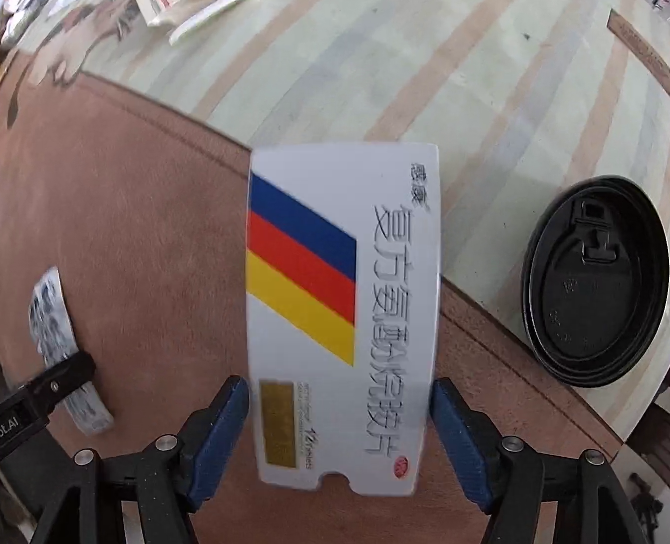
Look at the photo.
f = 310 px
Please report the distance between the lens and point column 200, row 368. I'd say 143 mm.
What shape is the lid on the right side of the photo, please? The lid is round.
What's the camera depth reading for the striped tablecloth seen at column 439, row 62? About 125 mm from the camera.
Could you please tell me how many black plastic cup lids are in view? Just one
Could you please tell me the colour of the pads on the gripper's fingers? The pads on the gripper's fingers are dark blue.
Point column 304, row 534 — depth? The camera is 144 mm from point column 304, row 534.
